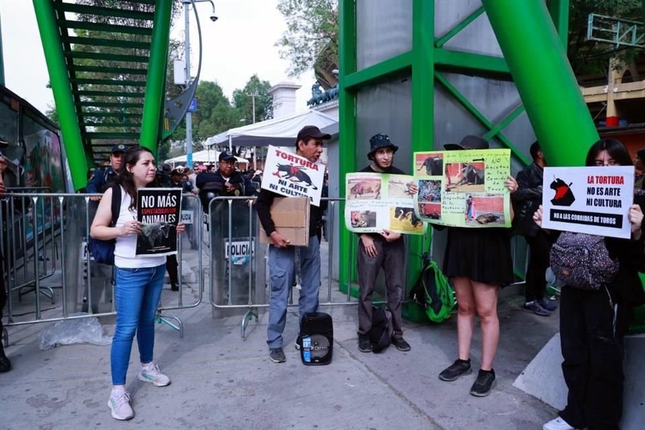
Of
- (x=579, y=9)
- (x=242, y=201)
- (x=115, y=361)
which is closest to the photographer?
(x=115, y=361)

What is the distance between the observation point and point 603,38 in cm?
1418

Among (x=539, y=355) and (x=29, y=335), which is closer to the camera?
(x=539, y=355)

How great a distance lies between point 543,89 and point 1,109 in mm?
7425

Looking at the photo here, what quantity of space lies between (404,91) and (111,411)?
425 centimetres

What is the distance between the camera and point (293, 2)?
29.7 metres

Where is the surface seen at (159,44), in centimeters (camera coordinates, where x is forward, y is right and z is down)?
(736, -246, -257)

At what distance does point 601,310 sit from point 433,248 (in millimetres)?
2772

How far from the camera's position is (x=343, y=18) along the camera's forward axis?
6207mm

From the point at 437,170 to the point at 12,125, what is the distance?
7.15 metres

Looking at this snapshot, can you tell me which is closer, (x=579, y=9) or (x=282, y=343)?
(x=282, y=343)

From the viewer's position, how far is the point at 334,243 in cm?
738

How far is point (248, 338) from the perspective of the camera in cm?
496

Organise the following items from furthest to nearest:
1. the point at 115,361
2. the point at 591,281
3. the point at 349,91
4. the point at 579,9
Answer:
1. the point at 579,9
2. the point at 349,91
3. the point at 115,361
4. the point at 591,281

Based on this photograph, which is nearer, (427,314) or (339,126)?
(427,314)

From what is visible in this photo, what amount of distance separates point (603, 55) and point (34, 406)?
1521 cm

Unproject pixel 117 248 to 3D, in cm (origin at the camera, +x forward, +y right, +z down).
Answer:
(343, -145, 24)

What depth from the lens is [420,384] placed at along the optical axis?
3877mm

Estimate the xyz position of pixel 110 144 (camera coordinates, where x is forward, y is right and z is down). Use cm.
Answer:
(1041, -454, -150)

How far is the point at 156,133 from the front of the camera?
7.58m

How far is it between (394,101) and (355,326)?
263 cm

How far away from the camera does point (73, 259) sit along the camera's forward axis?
16.9ft

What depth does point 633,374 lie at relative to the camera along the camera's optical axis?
3.09m
